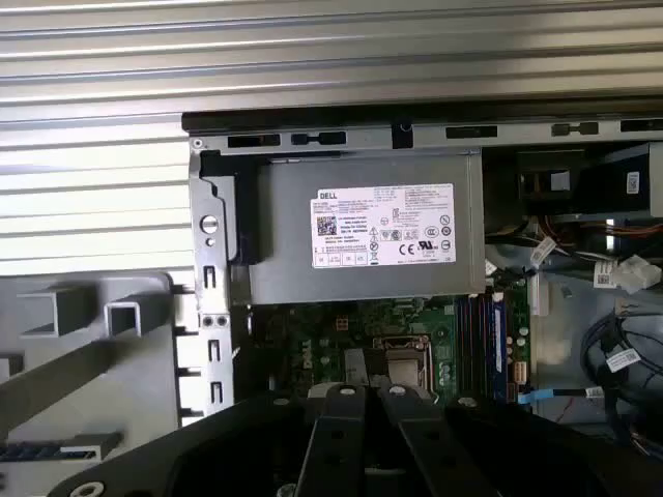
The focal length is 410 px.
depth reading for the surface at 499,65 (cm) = 36.5
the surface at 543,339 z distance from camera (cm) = 38.4
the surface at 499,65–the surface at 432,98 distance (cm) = 6.7
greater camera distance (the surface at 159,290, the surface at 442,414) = surface at 159,290
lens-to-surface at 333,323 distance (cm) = 36.8
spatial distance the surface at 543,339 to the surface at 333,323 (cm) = 20.0
